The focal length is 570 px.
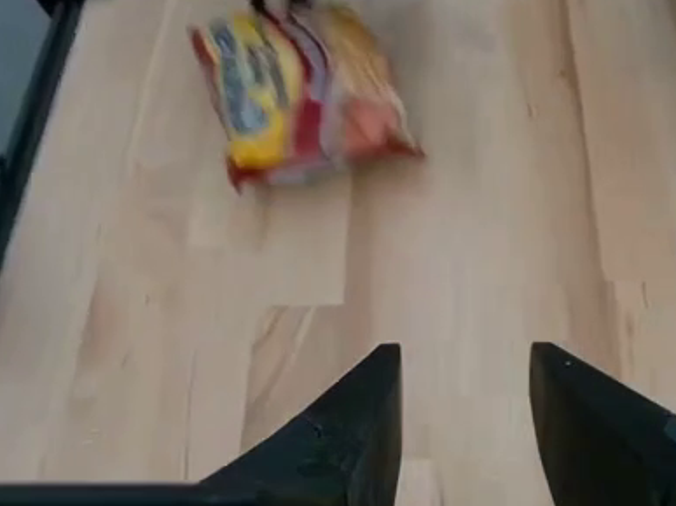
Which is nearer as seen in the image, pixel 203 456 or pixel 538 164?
pixel 203 456

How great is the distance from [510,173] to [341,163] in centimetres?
9.7

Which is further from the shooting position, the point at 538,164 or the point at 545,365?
the point at 538,164

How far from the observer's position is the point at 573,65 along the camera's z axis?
0.34 meters

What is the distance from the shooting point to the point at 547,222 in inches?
11.85

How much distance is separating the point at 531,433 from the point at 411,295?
91 millimetres

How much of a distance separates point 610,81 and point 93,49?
1.103ft

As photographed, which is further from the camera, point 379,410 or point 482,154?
point 482,154

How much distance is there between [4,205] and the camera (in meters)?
0.36

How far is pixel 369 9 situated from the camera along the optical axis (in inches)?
15.13

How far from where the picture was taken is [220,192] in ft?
1.12

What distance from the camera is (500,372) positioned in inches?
10.69

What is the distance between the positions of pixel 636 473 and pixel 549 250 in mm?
248

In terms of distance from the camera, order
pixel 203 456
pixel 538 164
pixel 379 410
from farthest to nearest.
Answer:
1. pixel 538 164
2. pixel 203 456
3. pixel 379 410

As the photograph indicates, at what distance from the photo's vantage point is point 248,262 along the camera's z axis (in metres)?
0.32

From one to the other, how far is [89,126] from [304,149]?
15.3cm

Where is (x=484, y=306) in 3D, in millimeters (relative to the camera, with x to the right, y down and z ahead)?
(77, 28, 287)

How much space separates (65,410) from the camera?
29.9 cm

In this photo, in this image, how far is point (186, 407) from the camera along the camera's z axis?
0.952 ft

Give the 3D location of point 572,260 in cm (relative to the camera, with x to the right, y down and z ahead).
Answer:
(12.6, 0.4, 29.0)

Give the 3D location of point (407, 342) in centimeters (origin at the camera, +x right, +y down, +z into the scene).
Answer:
(3.6, 4.6, 28.6)

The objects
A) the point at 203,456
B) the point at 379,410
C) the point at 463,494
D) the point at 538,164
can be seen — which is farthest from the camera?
the point at 538,164

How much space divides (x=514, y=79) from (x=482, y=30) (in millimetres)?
45
